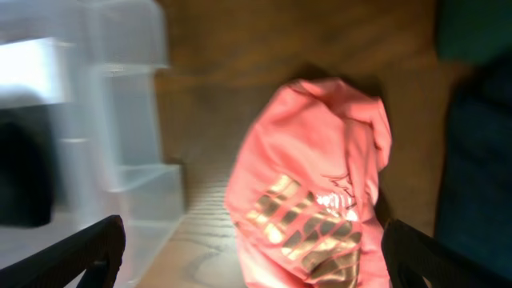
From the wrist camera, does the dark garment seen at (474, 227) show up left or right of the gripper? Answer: right
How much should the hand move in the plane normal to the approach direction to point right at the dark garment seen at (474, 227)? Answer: 7.0 in to the right / 3.1 in down
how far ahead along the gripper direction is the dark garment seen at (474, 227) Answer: 3.6 in
